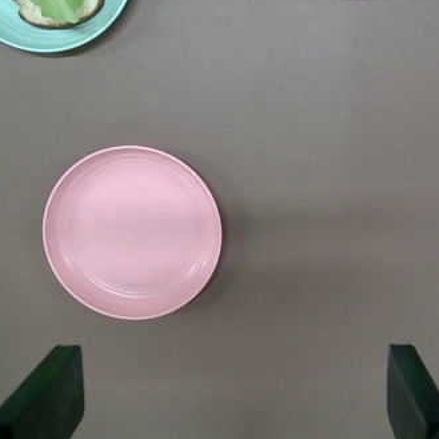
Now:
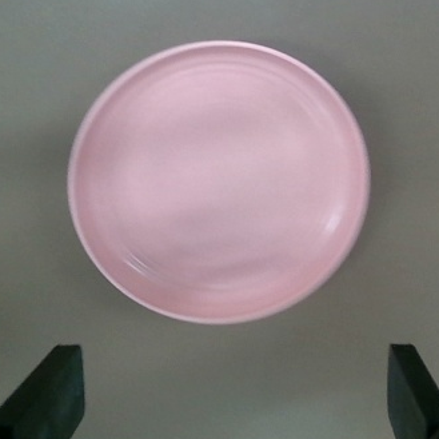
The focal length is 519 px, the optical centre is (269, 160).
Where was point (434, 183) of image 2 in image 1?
[273, 259]
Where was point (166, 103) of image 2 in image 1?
[113, 175]
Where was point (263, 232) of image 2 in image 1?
[157, 267]
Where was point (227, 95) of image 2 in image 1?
[149, 178]
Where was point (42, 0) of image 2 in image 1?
[57, 107]
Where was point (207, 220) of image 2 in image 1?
[124, 251]
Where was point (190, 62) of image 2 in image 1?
[129, 155]
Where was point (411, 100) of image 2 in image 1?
[263, 203]
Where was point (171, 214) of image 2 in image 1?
[103, 242]
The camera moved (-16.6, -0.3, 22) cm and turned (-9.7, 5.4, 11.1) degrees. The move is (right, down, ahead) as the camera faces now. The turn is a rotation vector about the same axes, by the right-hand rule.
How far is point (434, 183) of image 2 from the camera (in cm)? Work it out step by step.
Same point in image 1: (273, 259)
Lens distortion: small
Corrected for the turn = (273, 259) rotated by (9.7, -5.4, -11.1) degrees = (235, 173)
Parallax in x = 235 - 434 = -199 px
Pixels from centre = 235 - 269 = -34 px
Depth = (focal length * move right - pixels from centre * move ahead) / parallax = (519 * (-16.6) - (-34) * 22) / (-199) = (-8615.4 - (-748)) / (-199) = -7867.4 / (-199) = 39.5 cm
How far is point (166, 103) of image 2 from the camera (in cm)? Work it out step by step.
Same point in image 1: (113, 175)
Lens distortion: small
Corrected for the turn = (113, 175) rotated by (9.7, -5.4, -11.1) degrees = (55, 122)
Parallax in x = 55 - 166 = -111 px
Pixels from centre = 55 - 269 = -214 px
Depth = (focal length * move right - pixels from centre * move ahead) / parallax = (519 * (-16.6) - (-214) * 22) / (-111) = (-8615.4 - (-4708)) / (-111) = -3907.4 / (-111) = 35.2 cm
